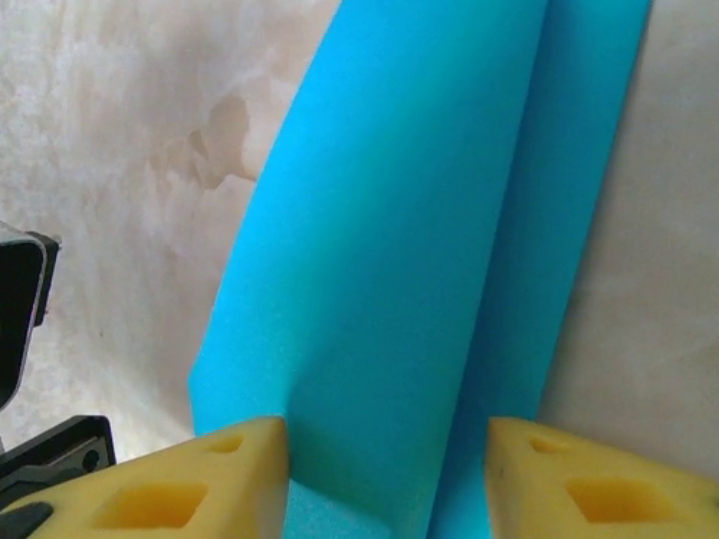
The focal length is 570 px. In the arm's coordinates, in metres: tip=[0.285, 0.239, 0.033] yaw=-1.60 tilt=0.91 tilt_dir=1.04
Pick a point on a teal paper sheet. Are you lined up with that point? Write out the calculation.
Teal paper sheet: at (357, 305)
Going straight down, the gripper lands at: (388, 445)
Error right in the picture: about -0.002 m
Error up in the picture: about 0.024 m
Picture right, in the arm's axes = (cos(yaw), sin(yaw)) = (cos(-1.60), sin(-1.60)) = (-0.029, -1.000)
Picture up, in the arm's axes = (-sin(yaw), cos(yaw)) = (1.000, -0.029)
Move = error right * picture right + error up * picture up = -0.002 * (-0.029, -1.000) + 0.024 * (1.000, -0.029) = (0.024, 0.001) m
New position = tip + move = (0.285, 0.239) + (0.024, 0.001) = (0.309, 0.240) m
Length of the move = sqrt(0.024^2 + 0.001^2) = 0.024 m
Lined up (within 0.02 m)? 0.024 >= 0.02, so no
